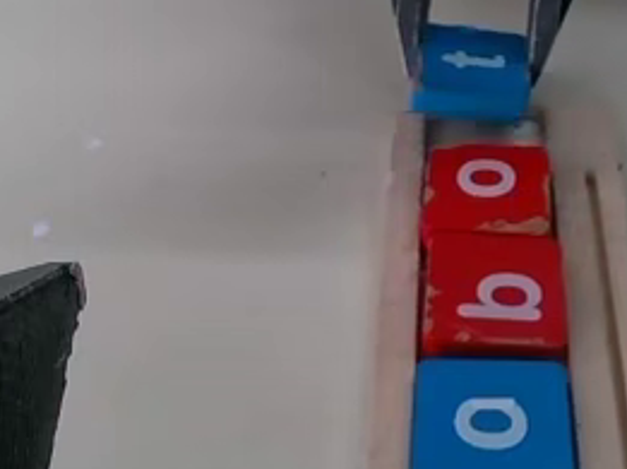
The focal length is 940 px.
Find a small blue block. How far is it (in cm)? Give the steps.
Position in the image: (491, 417)
Edge pixels: (411, 434), (572, 434)
Apparent size = 572 − 411 = 161 px
Real size ≈ 3.2 cm
Distance from the camera = focal length × real size / apparent size = 940 × 3.2 / 161 = 18.7 cm
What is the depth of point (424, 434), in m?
0.19
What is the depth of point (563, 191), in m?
0.24
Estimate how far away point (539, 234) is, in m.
0.22
